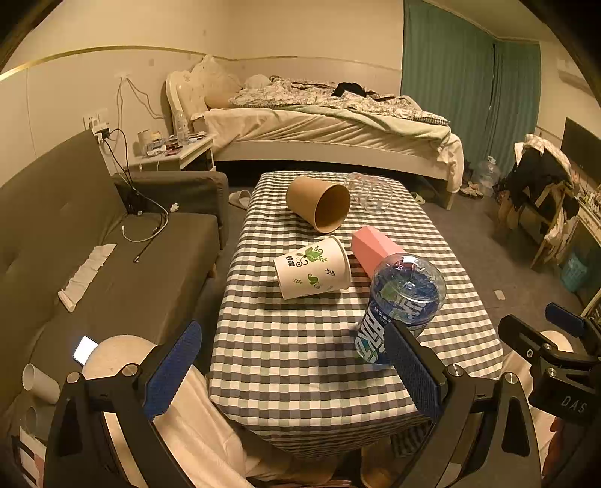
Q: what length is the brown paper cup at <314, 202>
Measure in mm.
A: 114mm
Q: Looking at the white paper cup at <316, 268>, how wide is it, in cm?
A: 5.9cm
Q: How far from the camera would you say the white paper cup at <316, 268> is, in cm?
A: 26.0cm
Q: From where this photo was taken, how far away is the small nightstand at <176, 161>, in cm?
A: 93.6cm
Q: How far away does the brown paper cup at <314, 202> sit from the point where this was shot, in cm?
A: 35.3cm
